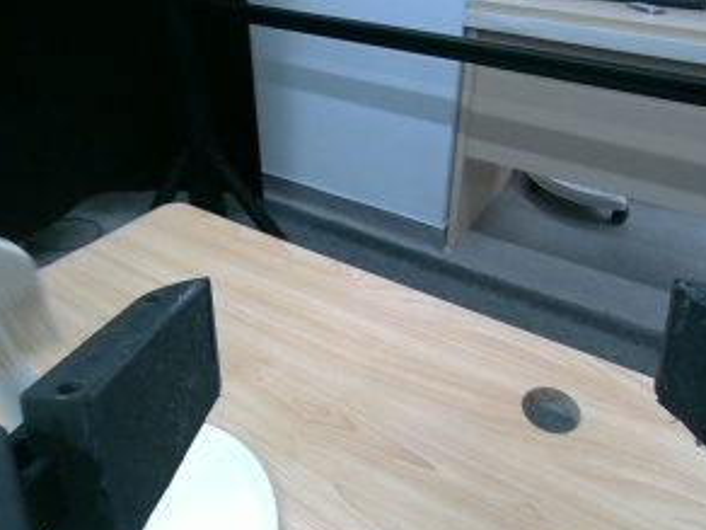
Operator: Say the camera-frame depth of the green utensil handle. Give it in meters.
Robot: I don't see a green utensil handle.
